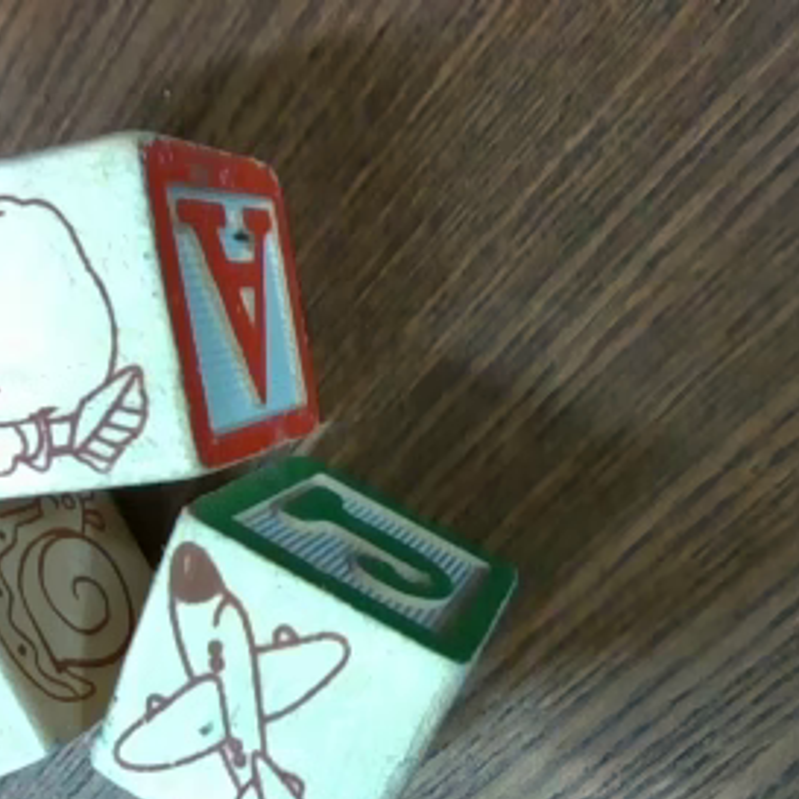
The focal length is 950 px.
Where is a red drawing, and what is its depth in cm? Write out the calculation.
Location: (39, 405)
Endpoints: (16, 201), (46, 468)
Size in the image = √((46 − 16)² + (468 − 201)²) = 269 px
True size ≈ 2.3 cm
Depth = focal length × true size / size in the image = 950 × 2.3 / 269 = 8.1 cm
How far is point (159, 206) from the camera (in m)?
0.080
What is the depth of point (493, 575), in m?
0.106
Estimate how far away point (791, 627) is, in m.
0.105
